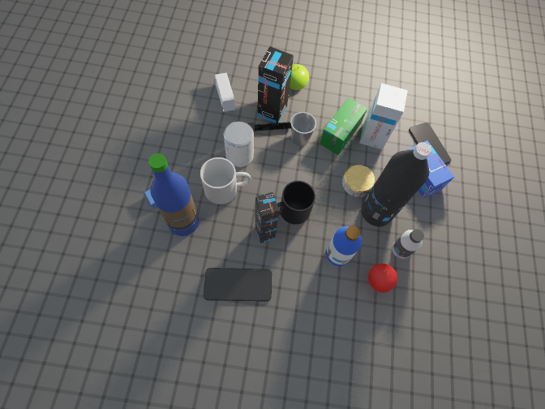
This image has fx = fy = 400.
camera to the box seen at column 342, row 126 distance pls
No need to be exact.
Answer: about 41 inches
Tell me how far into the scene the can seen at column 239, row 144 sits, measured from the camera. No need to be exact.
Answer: about 38 inches
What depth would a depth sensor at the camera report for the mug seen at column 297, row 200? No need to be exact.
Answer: about 41 inches
